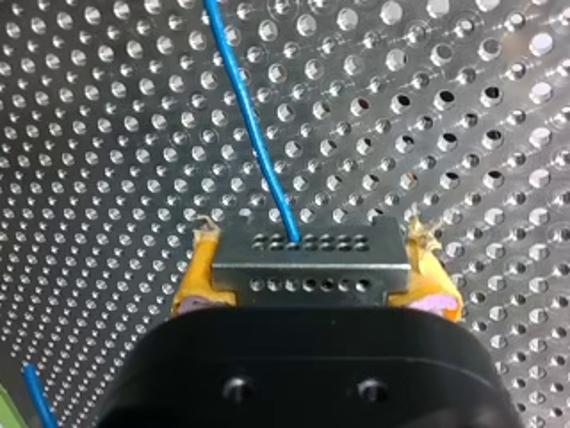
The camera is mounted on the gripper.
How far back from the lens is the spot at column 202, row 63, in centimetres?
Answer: 27.8 cm.
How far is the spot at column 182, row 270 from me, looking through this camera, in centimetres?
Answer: 36.4 cm.
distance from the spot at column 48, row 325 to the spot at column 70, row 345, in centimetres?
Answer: 2.5 cm.
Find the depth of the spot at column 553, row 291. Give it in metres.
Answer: 0.268 m.
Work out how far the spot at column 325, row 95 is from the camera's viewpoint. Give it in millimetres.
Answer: 261 mm.
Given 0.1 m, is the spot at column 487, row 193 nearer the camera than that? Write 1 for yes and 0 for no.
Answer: 0
